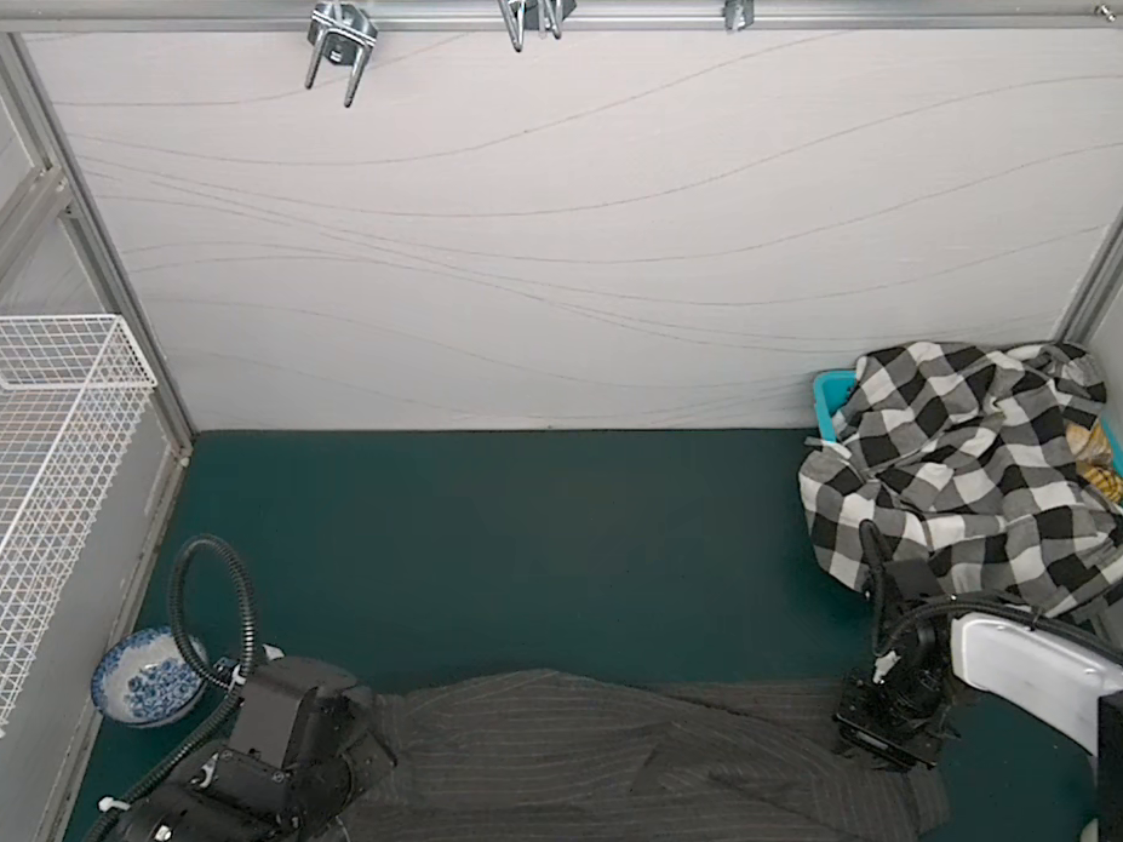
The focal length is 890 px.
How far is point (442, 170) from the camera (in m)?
0.98
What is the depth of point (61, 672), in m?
0.95
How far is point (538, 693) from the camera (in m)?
0.88
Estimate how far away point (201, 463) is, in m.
1.24
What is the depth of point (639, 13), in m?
0.82
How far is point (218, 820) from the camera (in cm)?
49.5
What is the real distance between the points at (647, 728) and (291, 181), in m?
0.71
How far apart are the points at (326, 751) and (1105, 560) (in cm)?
87.9
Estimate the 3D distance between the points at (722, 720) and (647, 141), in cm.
61.8
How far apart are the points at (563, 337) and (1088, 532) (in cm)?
66.0
